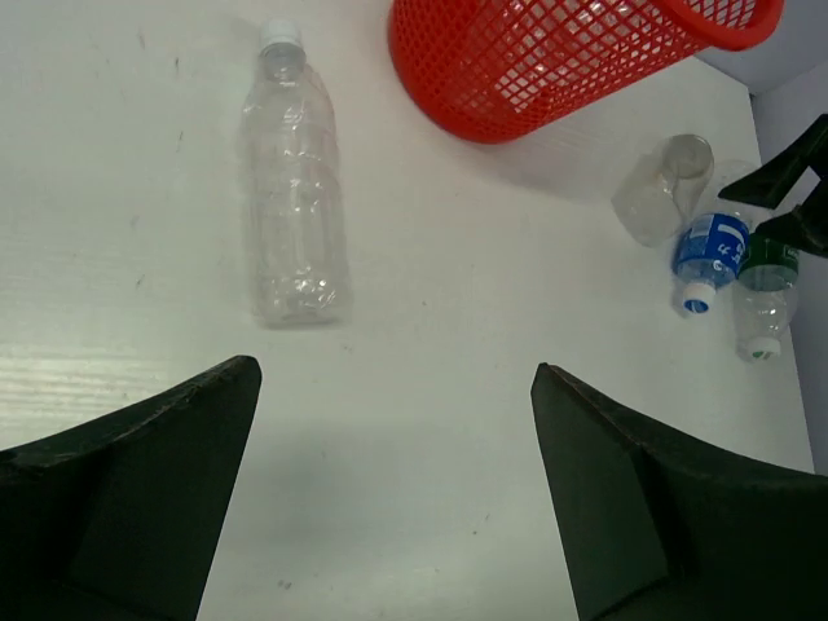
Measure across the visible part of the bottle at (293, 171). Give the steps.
Actual size ~ 6.7 cm
Edge pixels: (246, 175), (336, 168)
Size in the image = sqrt((336 - 246)**2 + (175 - 168)**2) = 90 px
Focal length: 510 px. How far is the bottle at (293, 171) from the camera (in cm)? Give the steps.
Depth = focal length * actual size / size in the image = 510 * 6.7 / 90 = 38.0 cm
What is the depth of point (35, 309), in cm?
28.5
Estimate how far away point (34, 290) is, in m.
0.286
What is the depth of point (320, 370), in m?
0.362
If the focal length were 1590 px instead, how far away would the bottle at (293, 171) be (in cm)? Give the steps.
Depth = focal length * actual size / size in the image = 1590 * 6.7 / 90 = 118.4 cm
